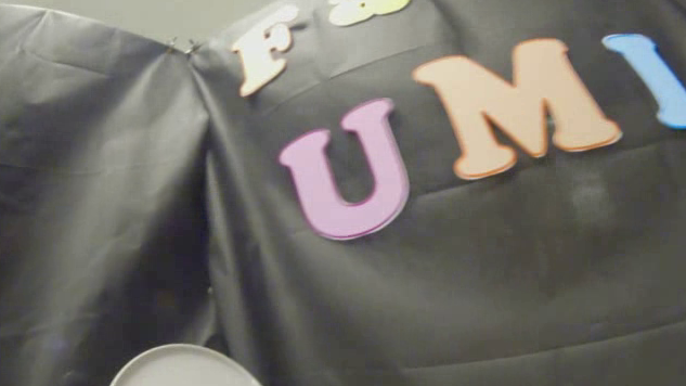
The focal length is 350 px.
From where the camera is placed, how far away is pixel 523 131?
0.650m

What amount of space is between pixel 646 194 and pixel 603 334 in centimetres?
33.2

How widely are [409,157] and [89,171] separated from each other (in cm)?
82.7

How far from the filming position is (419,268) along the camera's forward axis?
0.684m

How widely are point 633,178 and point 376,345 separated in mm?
690

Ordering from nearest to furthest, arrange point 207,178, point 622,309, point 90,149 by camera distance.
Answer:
1. point 622,309
2. point 90,149
3. point 207,178

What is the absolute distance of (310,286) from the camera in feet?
2.624

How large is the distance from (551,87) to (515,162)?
235 mm

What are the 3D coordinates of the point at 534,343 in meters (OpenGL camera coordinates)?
(0.367, -0.305, -0.527)

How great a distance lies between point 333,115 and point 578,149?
23.16 inches

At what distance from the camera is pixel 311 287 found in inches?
31.38

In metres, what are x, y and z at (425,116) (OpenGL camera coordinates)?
(0.181, 0.206, -0.766)

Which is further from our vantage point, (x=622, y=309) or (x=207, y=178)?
(x=207, y=178)

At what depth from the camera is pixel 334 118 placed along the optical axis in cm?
88.9

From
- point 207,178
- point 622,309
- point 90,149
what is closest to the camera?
point 622,309

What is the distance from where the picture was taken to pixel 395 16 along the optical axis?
0.889 m

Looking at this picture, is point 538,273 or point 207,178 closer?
point 538,273

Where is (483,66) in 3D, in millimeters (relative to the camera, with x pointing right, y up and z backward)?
(317, 361, -727)

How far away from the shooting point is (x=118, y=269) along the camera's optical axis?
2.188ft

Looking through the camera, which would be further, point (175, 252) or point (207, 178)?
point (207, 178)

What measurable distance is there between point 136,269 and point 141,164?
0.374 metres

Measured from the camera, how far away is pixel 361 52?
0.905 meters

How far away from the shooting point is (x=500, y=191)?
0.649m
